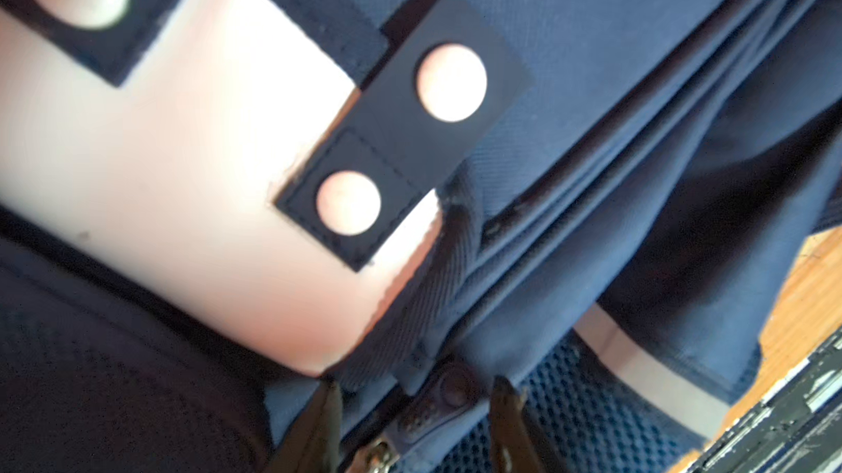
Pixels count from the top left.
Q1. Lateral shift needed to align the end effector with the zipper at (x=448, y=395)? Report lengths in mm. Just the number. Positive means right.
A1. +11

